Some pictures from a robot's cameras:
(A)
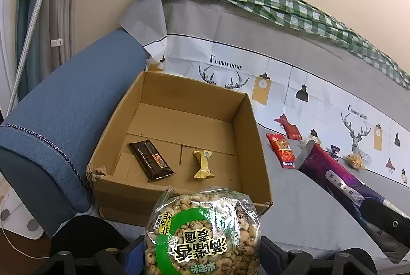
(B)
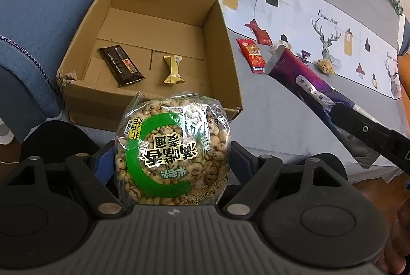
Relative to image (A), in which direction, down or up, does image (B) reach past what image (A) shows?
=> down
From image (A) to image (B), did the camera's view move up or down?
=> down
